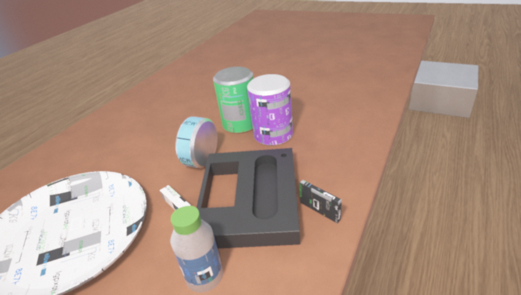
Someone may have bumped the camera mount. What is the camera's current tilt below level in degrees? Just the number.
36
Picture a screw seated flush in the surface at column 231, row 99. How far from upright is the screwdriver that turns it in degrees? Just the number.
90
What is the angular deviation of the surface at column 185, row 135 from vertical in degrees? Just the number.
50
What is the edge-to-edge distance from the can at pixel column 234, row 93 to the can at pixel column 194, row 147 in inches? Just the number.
2.0
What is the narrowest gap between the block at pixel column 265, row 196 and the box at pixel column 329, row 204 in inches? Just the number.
0.2
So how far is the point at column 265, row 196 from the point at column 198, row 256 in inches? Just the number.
6.6
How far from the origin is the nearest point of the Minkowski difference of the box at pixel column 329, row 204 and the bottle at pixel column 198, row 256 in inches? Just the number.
5.7
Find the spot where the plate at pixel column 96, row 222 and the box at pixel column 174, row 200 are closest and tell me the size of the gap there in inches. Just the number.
0.9
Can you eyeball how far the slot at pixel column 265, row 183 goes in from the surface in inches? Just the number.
0.7
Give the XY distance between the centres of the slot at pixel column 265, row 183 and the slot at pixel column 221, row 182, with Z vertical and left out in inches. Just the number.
2.7
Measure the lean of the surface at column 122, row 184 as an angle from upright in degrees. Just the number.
58
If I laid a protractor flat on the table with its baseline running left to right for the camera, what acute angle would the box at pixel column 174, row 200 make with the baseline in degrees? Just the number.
48
